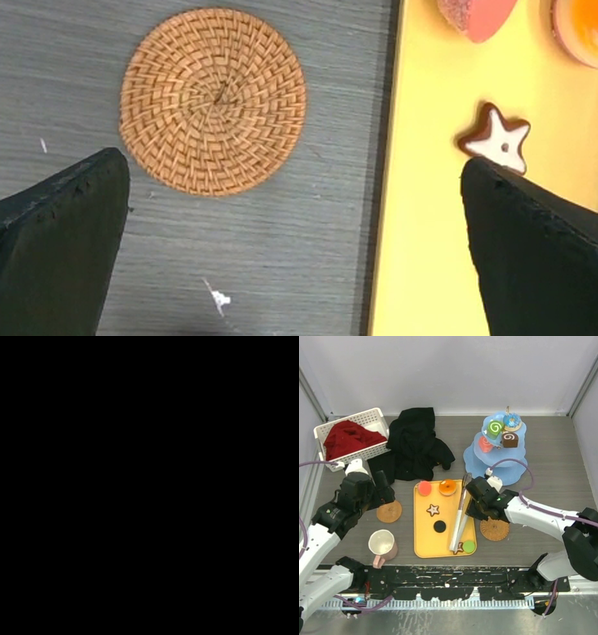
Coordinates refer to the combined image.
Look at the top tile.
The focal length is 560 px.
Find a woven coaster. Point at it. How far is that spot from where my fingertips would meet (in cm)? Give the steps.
Where the fingertips would meet: at (291, 167), depth ~ 14.9 cm
Woven coaster: at (213, 101), depth ~ 29.0 cm
Forward = object depth - fingertip depth = 29.0 - 14.9 = 14.1 cm
Right of the fingertips ~ -4.3 cm
Down from the fingertips ~ -1.7 cm
Distance = sqrt(forward**2 + right**2 + down**2) = sqrt(14.1**2 + (-4.3)**2 + (-1.7)**2) = 14.8 cm
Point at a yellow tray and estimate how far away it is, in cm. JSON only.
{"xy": [427, 305], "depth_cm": 33.1}
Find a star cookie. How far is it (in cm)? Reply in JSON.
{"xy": [495, 140], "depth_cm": 32.9}
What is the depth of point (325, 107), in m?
0.312
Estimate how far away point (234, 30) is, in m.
0.293
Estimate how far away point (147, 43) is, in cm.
28.2
